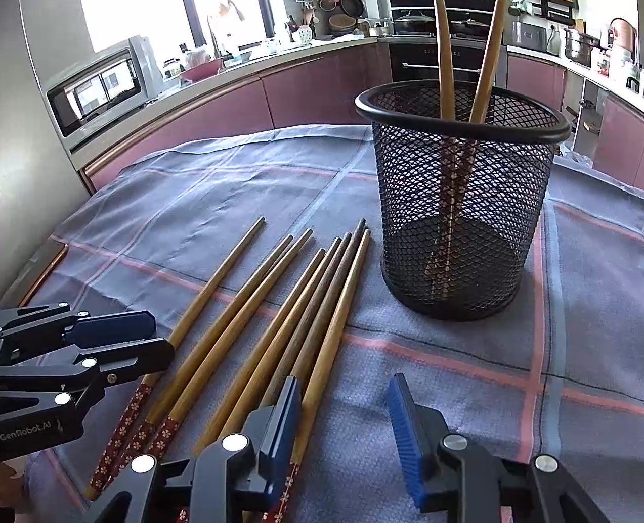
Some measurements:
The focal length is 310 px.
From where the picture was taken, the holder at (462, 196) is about 0.10m away.
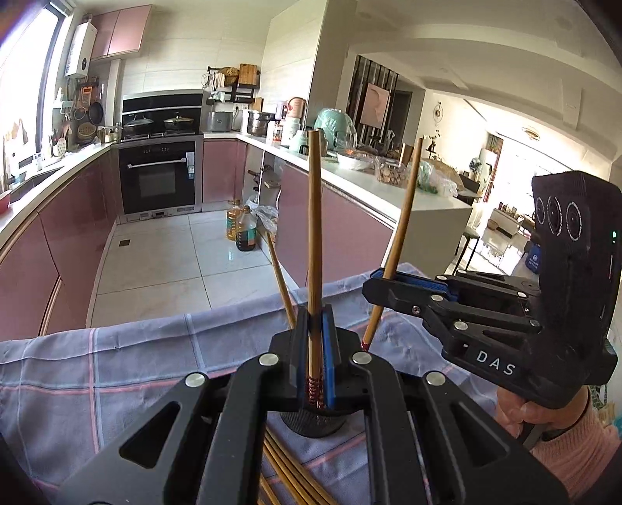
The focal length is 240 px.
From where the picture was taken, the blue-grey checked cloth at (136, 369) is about 0.22m away.
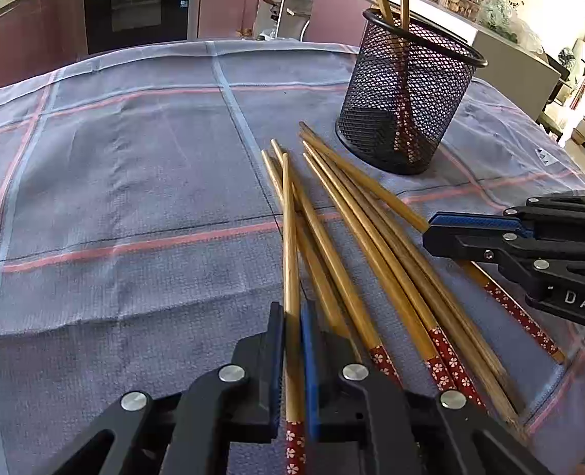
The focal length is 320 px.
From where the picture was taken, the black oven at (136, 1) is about 1.50m away.
